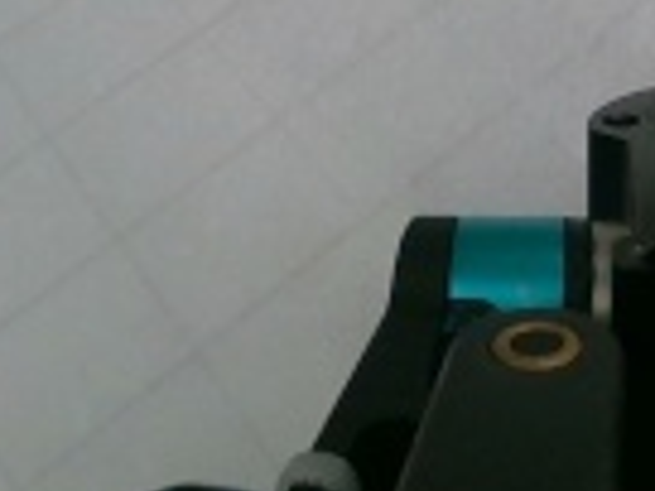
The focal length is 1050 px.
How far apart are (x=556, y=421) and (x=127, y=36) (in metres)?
0.106

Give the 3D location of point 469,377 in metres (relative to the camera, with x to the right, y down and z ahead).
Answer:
(0.009, 0.008, 0.067)

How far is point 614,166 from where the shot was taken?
91 millimetres

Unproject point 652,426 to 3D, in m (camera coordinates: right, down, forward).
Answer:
(0.024, 0.014, 0.077)

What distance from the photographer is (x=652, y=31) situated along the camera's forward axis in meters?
0.127

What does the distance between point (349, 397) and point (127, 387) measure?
0.189ft

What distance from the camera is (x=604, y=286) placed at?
8.1 centimetres

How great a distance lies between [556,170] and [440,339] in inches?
1.94

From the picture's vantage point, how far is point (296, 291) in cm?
12.8

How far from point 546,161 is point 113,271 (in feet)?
0.178

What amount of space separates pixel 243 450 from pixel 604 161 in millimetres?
54

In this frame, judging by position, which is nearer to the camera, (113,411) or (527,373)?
(527,373)

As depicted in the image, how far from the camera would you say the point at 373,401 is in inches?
3.02

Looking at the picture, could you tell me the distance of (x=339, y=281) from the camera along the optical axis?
127 millimetres

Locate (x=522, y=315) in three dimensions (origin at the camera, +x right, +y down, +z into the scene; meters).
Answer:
(0.014, 0.005, 0.073)

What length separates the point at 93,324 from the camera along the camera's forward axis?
13.5 centimetres

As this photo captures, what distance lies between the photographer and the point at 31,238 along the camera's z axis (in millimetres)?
143

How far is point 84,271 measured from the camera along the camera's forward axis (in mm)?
138

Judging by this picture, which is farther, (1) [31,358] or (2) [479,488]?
(1) [31,358]
